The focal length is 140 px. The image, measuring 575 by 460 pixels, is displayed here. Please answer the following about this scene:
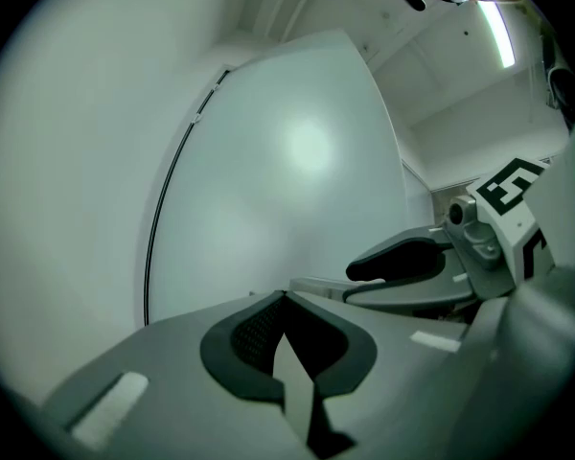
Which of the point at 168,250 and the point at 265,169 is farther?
the point at 265,169

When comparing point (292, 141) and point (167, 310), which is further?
point (292, 141)

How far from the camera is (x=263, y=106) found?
741 millimetres

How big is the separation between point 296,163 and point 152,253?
0.896 m

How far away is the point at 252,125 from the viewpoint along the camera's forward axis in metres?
0.719

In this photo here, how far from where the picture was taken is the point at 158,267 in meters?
0.508

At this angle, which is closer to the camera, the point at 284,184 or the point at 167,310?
the point at 167,310

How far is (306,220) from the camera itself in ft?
2.724

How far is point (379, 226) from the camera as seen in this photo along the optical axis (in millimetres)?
1067

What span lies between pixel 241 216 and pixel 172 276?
43.0cm

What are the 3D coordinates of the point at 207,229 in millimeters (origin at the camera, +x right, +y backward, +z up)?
(-366, -609, 0)

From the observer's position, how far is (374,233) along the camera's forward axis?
1042 mm

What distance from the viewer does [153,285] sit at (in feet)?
1.611

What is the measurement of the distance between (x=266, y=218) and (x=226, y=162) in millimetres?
365

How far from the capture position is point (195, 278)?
57.2 centimetres

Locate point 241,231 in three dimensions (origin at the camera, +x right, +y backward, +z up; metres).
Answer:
(-0.220, -0.679, -0.008)

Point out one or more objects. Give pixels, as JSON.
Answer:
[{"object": "glass", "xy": [282, 174]}]

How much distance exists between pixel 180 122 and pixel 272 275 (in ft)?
3.204
